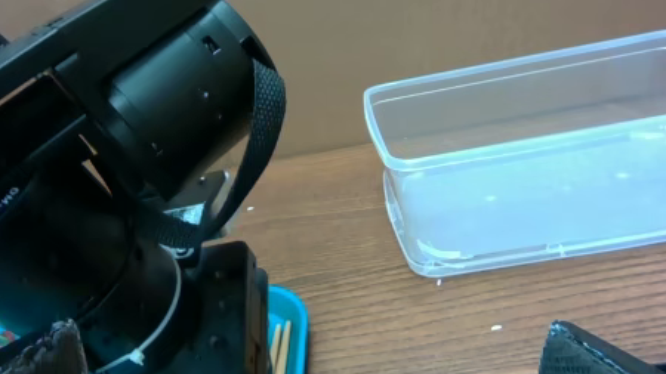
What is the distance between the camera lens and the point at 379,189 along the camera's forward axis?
0.52 m

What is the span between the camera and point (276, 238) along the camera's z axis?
473 millimetres

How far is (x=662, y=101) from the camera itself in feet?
1.62

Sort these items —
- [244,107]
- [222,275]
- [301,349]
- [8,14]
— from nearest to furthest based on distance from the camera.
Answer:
[244,107] < [222,275] < [301,349] < [8,14]

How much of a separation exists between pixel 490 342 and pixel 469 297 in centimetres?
4.4

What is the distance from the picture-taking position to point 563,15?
0.56 metres

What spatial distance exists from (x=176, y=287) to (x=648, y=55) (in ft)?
1.62

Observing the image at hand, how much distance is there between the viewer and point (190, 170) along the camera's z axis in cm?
15.8

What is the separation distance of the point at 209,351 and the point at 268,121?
0.10 m

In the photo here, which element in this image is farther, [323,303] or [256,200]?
[256,200]

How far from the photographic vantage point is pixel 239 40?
156 mm

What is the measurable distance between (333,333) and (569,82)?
34.2cm

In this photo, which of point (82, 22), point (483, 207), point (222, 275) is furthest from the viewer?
point (483, 207)

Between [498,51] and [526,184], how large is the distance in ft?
0.95

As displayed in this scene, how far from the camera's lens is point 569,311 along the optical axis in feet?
1.08

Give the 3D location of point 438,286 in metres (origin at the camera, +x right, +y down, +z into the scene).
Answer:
(0.080, 0.076, 0.374)

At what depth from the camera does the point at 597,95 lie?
49.2 centimetres

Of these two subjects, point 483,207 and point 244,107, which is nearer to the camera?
point 244,107

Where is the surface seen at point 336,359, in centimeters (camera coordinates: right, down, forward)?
(0.2, 11.6, 32.8)

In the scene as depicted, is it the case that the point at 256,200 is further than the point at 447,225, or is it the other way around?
the point at 256,200

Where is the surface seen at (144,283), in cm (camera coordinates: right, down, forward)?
(-7.0, 3.6, 17.5)

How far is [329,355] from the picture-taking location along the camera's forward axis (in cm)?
33.3

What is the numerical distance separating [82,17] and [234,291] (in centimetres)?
12.9
